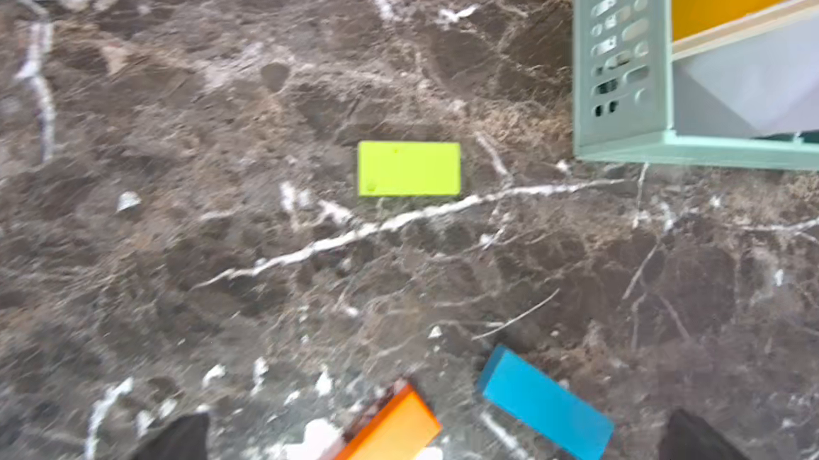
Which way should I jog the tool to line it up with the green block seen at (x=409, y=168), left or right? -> left
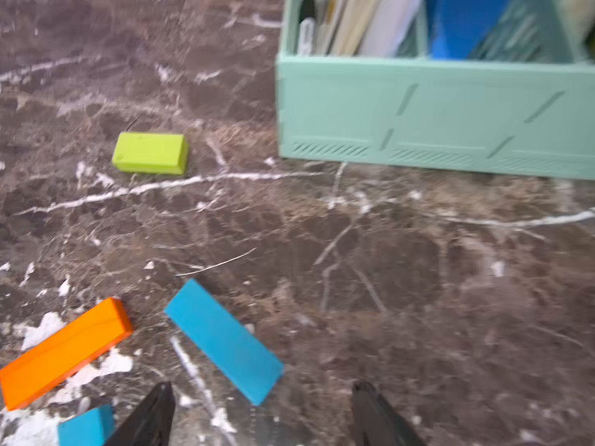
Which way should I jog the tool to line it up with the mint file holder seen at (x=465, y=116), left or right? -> right
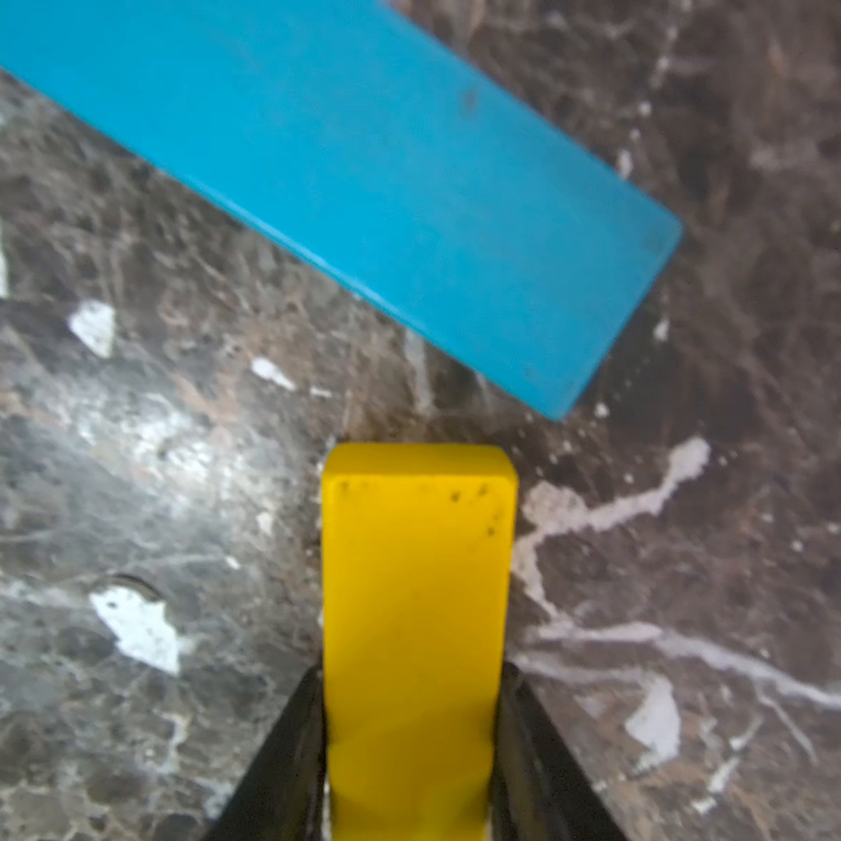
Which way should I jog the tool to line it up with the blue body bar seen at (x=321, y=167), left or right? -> left
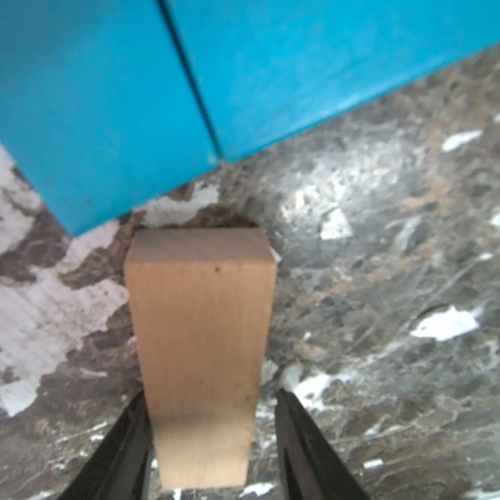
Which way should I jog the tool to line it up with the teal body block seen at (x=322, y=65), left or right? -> right
